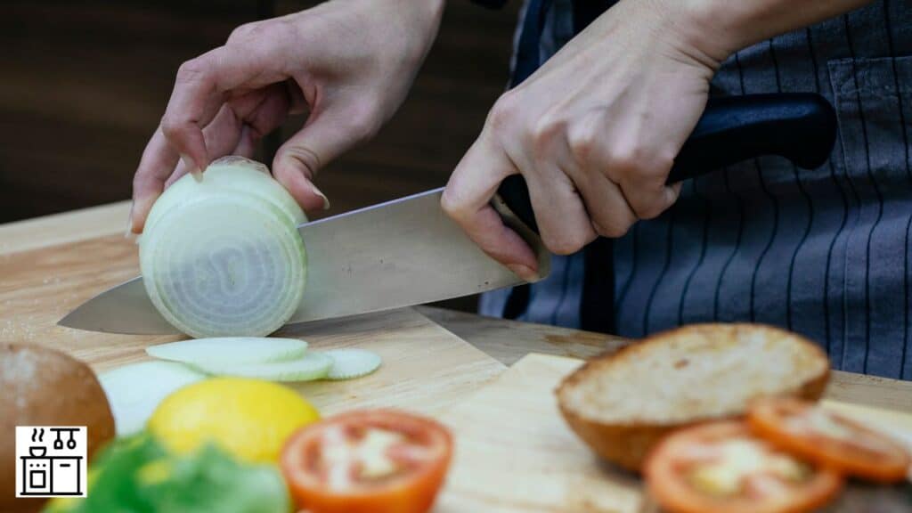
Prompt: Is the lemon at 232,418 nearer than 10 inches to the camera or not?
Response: no

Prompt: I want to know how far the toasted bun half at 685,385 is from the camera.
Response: roughly 24.1 inches

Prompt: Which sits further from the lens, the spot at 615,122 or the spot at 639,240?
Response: the spot at 639,240

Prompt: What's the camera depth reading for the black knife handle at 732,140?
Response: roughly 29.9 inches

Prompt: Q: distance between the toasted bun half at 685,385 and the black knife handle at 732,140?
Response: roughly 7.0 inches

